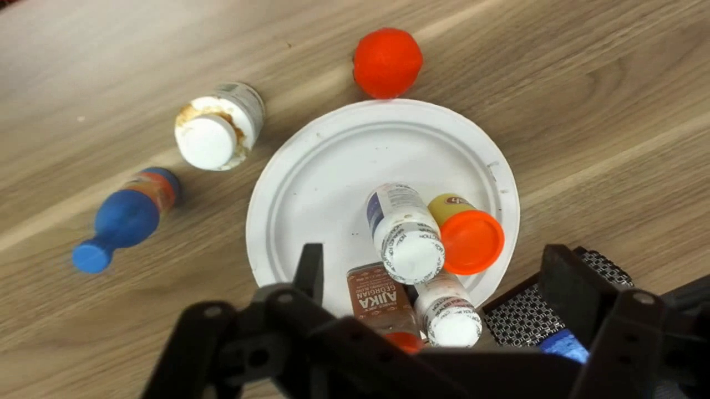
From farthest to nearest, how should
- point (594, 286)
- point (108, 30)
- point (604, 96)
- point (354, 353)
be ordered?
1. point (604, 96)
2. point (108, 30)
3. point (594, 286)
4. point (354, 353)

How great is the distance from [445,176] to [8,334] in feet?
1.257

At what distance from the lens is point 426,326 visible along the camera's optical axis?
284 mm

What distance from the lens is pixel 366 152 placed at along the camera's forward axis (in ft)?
1.027

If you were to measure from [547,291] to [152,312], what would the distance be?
31.7 cm

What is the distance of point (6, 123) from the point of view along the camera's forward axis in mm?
279

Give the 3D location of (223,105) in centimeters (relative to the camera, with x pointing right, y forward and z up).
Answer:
(-7.1, 21.7, 5.2)

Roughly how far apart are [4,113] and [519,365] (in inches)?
13.61

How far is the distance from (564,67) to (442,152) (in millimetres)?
111

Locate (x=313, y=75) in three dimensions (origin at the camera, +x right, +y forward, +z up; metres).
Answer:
(-0.031, 0.290, 0.090)

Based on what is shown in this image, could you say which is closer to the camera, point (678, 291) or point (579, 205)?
point (579, 205)

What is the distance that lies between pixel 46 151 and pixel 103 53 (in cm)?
8.3

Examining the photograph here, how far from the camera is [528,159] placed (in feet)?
1.094

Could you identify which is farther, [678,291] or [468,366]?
[678,291]

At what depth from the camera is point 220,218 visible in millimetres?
321

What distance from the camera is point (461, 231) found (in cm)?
28.6

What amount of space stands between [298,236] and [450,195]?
12.8 cm

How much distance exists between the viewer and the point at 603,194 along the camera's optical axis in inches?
14.00

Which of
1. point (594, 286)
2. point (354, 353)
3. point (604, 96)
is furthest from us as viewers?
point (604, 96)

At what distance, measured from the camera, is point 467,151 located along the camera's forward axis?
0.307m

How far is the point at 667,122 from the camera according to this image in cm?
33.6

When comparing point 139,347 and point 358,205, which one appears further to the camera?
point 139,347

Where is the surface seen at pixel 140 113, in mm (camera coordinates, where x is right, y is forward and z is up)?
(-152, 286, 63)
